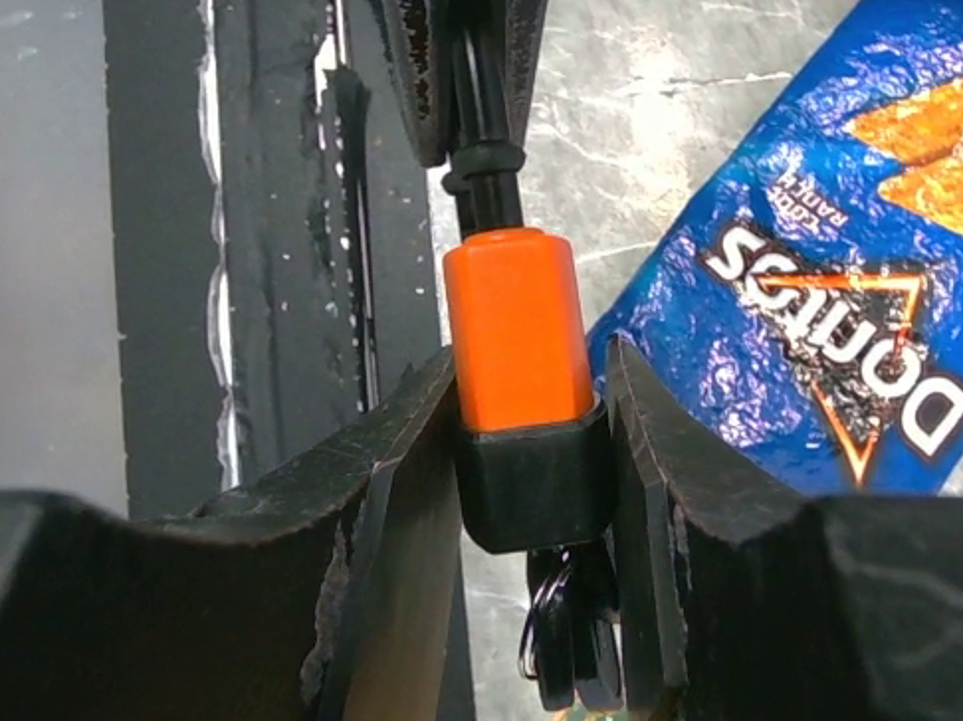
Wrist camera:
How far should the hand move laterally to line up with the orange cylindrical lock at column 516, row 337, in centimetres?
Left 0.1 centimeters.
